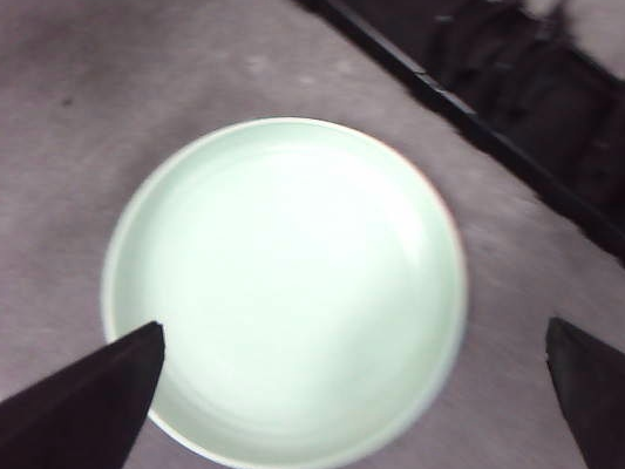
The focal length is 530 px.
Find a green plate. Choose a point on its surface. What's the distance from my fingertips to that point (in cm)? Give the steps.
Where the fingertips would meet: pixel (360, 337), depth ≈ 12.3 cm
Green plate: pixel (283, 294), depth ≈ 32.7 cm
Forward = object depth - fingertip depth = 32.7 - 12.3 = 20.4 cm
Right of the fingertips ≈ -4.6 cm
Down from the fingertips ≈ 2.3 cm
Distance = √(forward² + right² + down²) = √(20.4² + (-4.6)² + 2.3²) = 21.0 cm
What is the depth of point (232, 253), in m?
0.33
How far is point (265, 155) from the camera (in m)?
0.34
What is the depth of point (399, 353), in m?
0.33
